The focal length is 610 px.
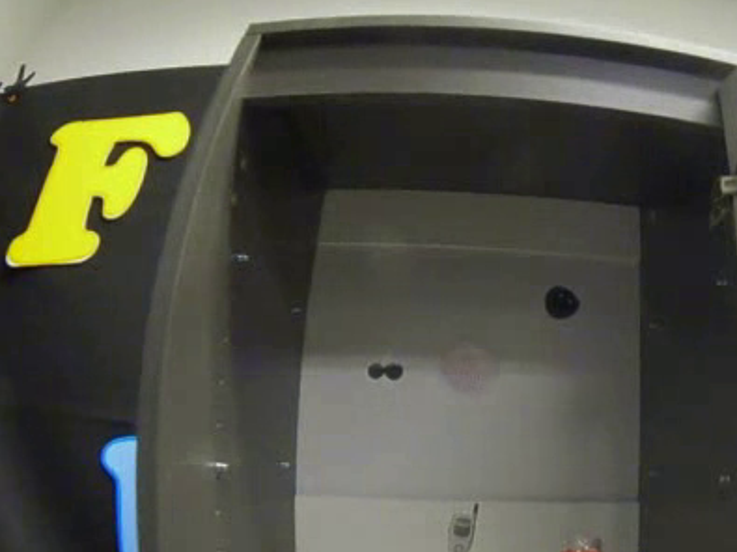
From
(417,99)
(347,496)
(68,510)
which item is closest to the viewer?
(417,99)

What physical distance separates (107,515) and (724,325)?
2.633ft

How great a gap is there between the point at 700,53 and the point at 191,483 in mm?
498

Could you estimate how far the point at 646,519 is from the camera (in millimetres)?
491

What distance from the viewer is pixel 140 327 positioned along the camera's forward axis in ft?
2.750

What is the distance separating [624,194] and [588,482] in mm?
361

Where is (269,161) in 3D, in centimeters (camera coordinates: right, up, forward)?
(-8.7, 11.1, 49.6)

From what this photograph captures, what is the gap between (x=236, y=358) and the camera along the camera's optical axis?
1.442 feet

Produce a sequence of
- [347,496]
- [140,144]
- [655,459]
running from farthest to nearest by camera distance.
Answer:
1. [140,144]
2. [347,496]
3. [655,459]

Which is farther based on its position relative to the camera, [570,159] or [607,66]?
[570,159]

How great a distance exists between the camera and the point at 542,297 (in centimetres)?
63.1

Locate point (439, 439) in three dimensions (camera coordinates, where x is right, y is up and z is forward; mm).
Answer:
(69, -187, 580)

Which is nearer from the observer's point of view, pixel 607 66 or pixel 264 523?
pixel 607 66

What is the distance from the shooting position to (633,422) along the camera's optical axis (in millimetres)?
566

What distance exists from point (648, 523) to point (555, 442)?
0.136 m

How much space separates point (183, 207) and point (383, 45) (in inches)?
7.81

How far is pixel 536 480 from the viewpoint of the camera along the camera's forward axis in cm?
55.3

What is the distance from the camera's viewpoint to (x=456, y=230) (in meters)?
0.671

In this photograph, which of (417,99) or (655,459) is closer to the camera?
(417,99)

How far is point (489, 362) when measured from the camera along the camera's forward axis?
0.607 m

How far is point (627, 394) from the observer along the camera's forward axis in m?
0.579

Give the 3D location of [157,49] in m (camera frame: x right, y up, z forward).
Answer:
(-0.452, 0.534, 1.080)

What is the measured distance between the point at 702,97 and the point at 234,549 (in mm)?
518
